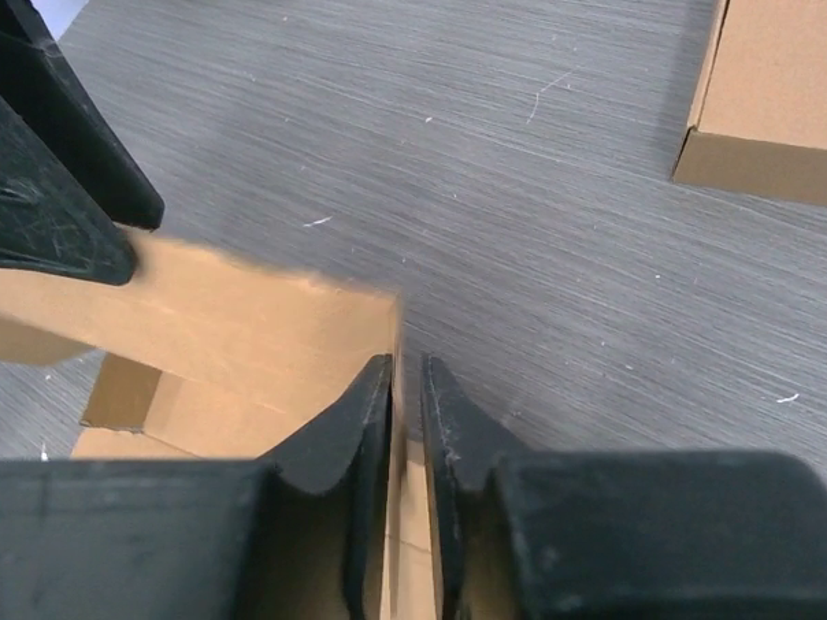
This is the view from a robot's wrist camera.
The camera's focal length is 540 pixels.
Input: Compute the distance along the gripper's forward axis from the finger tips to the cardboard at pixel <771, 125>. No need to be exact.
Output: It's 19 cm.
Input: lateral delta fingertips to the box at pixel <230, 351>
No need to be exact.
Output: 6 cm left, more or less.
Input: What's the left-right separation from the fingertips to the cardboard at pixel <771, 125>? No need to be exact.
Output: For the cardboard at pixel <771, 125>: 21 cm right.
